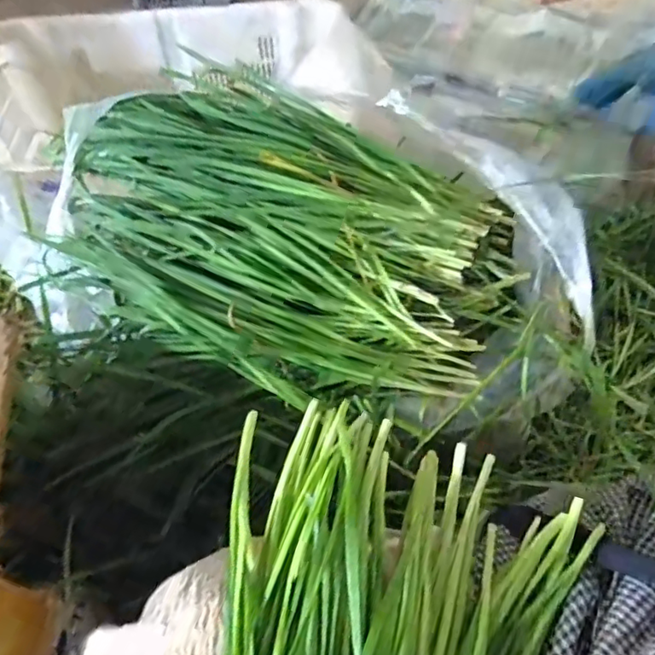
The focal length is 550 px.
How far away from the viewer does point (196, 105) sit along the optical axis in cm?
67.0

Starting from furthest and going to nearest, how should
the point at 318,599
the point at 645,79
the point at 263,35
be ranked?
the point at 263,35 → the point at 645,79 → the point at 318,599

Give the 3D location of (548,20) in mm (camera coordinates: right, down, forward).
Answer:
(658, -912, 1625)

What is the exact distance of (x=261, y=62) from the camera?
1.094 metres

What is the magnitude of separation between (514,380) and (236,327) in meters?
0.304

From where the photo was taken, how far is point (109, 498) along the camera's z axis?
58.5cm

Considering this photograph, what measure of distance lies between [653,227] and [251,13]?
0.900 meters

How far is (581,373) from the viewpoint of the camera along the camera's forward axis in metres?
0.610

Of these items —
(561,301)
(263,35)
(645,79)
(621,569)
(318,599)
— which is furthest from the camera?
(263,35)

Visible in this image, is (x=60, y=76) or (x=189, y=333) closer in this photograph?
(x=189, y=333)

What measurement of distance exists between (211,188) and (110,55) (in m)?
0.629

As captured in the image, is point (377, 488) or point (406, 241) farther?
point (406, 241)

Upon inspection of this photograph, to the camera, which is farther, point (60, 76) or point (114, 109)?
point (60, 76)

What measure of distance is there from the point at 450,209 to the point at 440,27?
4.287ft

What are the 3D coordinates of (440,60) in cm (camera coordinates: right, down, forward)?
(32.6, -76.8, 157.5)

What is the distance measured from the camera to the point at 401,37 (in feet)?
5.157

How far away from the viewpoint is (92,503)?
57.7cm

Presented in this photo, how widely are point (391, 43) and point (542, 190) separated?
3.663ft

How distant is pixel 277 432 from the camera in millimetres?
549

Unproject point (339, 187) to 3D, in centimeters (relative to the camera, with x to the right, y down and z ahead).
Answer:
(1.2, -15.1, 58.8)

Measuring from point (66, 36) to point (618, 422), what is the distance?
1.147m

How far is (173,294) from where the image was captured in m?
0.549

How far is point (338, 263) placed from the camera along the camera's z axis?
577mm
